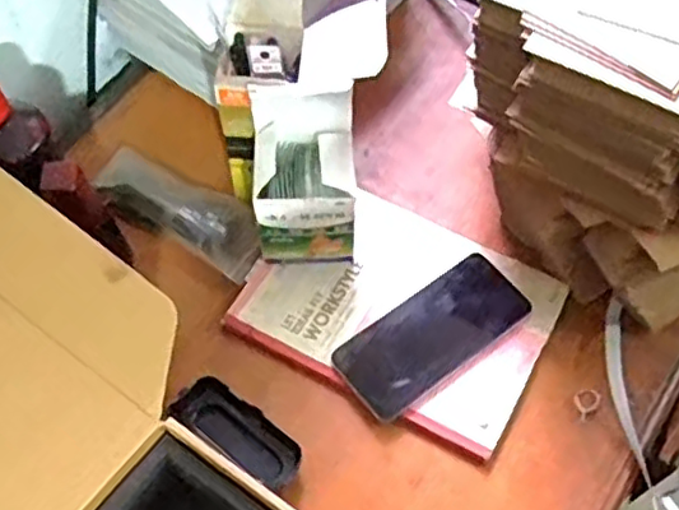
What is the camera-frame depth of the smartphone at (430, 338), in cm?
64.6
